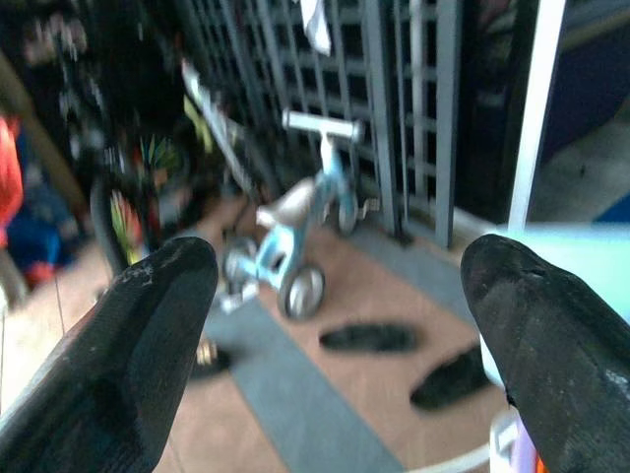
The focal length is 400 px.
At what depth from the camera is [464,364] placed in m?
0.91

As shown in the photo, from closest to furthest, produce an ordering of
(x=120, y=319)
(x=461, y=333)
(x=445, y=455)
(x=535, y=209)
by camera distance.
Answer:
(x=120, y=319) < (x=445, y=455) < (x=461, y=333) < (x=535, y=209)

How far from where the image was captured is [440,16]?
87.7cm

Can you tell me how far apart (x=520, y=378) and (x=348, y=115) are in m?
1.25

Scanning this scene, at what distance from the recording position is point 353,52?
116.0cm

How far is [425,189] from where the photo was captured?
3.955ft

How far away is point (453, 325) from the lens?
40.83 inches

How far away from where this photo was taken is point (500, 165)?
1103mm

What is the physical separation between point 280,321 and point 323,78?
0.78 m

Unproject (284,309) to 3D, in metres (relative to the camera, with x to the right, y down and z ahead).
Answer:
(-0.090, 0.197, 1.068)

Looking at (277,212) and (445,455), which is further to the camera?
(277,212)

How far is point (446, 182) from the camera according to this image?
1.09 meters

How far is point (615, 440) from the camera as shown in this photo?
64 millimetres

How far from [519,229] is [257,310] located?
79.4 centimetres

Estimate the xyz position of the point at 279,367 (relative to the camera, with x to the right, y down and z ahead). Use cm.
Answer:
(-10.3, 34.1, 104.1)

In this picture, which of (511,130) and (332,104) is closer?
(511,130)

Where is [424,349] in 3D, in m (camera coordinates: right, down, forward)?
(0.267, 0.284, 1.001)

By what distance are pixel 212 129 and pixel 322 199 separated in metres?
0.80

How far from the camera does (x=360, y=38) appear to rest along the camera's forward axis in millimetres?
1121

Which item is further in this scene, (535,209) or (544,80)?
(535,209)

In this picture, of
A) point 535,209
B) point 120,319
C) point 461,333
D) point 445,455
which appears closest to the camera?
point 120,319

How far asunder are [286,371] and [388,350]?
26.6cm

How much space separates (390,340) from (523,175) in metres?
0.55
